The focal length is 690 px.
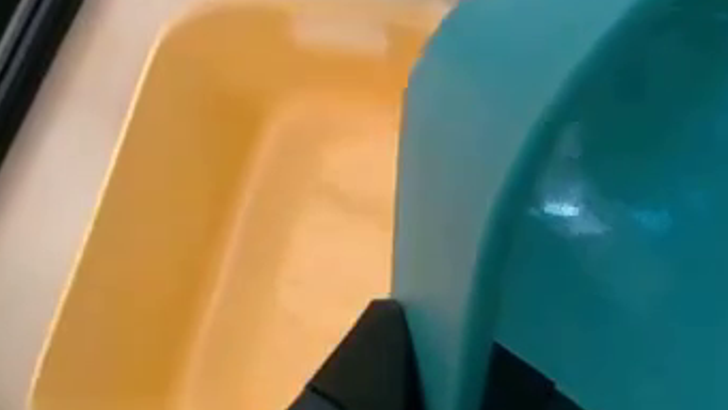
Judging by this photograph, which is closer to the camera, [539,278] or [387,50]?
[539,278]

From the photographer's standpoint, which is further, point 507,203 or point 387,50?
point 387,50

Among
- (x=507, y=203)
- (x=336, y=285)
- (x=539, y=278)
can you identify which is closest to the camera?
(x=507, y=203)

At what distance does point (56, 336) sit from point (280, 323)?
0.312 feet

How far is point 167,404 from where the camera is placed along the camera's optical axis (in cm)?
31.8

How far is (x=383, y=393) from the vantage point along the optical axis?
7.3 cm

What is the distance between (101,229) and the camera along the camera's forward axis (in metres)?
0.278

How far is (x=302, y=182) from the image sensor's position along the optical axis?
330 mm

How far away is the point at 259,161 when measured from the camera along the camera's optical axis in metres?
0.341

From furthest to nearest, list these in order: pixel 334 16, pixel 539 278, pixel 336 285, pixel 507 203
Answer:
pixel 336 285, pixel 334 16, pixel 539 278, pixel 507 203

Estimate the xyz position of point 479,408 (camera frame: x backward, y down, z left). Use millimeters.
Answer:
(-69, 20, -11)

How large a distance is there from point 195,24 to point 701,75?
0.204 meters

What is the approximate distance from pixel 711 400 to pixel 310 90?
0.746 ft

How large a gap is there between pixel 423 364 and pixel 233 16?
0.765 feet

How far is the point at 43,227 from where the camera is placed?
0.381 m

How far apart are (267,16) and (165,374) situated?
6.60 inches

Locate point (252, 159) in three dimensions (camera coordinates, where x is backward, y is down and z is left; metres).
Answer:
(-0.341, -0.023, 0.055)

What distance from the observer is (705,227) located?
15.3 centimetres

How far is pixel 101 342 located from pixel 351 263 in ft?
0.366

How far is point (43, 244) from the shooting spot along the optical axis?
1.241ft

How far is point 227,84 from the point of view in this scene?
31.6 cm

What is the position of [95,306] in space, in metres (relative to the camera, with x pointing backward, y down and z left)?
(-0.282, 0.042, 0.111)
